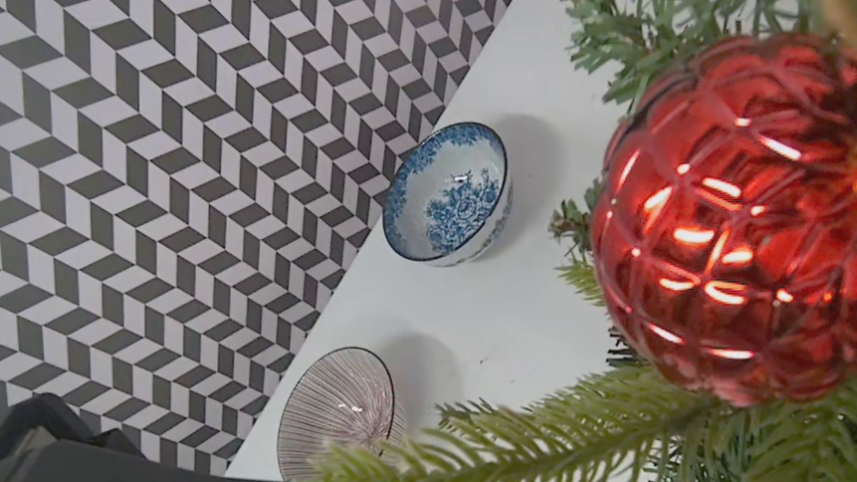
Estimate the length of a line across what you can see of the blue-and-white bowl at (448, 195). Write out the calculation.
Actual size ≈ 12.6 cm
Edge pixels: (429, 264), (473, 123)
Size in the image = √((473 - 429)² + (264 - 123)²) = 148 px
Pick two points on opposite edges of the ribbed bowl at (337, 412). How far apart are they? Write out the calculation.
Actual size ≈ 11.5 cm
Edge pixels: (275, 438), (392, 379)
Size in the image = √((392 - 275)² + (438 - 379)²) = 131 px
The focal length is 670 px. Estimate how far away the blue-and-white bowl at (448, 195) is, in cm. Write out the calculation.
Distance from the camera = focal length × actual size / size in the image = 670 × 12.6 / 148 = 57.0 cm
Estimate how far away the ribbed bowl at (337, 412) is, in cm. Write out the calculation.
Distance from the camera = focal length × actual size / size in the image = 670 × 11.5 / 131 = 58.8 cm
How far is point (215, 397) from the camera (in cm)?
72.5
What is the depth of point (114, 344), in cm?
62.6
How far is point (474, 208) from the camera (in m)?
0.611
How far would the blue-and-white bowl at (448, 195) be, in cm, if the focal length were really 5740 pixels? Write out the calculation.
Distance from the camera = focal length × actual size / size in the image = 5740 × 12.6 / 148 = 488.7 cm
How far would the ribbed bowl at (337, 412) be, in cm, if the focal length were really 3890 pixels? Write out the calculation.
Distance from the camera = focal length × actual size / size in the image = 3890 × 11.5 / 131 = 341.5 cm
